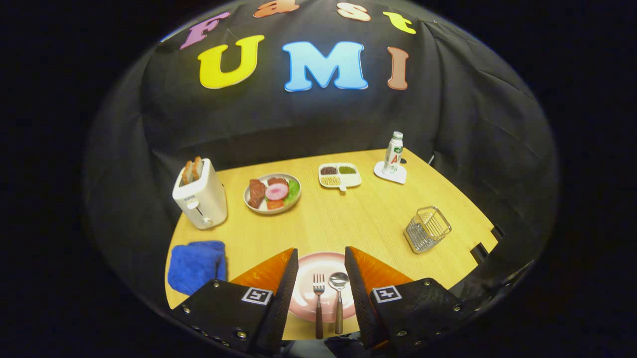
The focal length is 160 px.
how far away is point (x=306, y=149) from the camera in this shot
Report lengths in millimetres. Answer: 726 millimetres
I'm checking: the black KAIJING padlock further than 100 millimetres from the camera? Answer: No black KAIJING padlock in view, so I can't say.
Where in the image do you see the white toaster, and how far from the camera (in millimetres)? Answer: (x=200, y=195), 311 millimetres
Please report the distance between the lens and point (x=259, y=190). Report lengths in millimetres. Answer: 501 millimetres
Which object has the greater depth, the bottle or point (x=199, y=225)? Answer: the bottle
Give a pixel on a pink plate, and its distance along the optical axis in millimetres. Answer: (x=323, y=263), 318 millimetres
